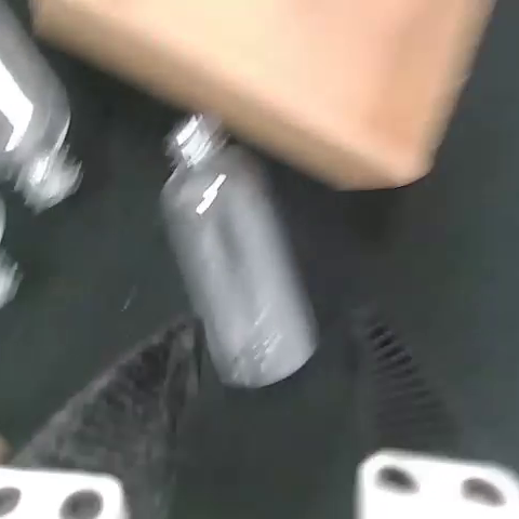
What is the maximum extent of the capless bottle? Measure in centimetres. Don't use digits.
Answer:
twelve centimetres
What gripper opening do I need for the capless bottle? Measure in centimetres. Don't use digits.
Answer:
five centimetres
